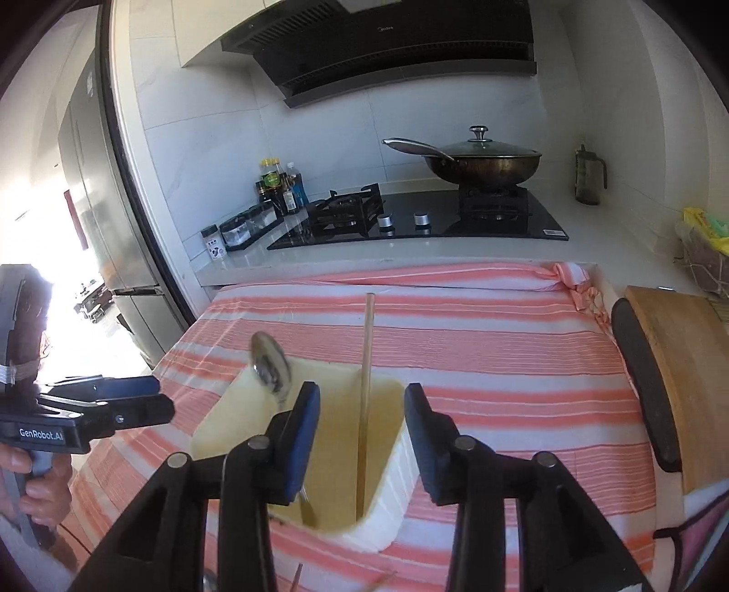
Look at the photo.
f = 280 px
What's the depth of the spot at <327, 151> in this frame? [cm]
96.9
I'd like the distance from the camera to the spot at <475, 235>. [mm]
534
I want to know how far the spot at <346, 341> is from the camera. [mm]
438
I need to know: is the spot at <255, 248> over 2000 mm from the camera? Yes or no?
No.
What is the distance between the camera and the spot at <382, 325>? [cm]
44.9
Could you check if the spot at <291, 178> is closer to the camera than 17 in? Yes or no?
No.
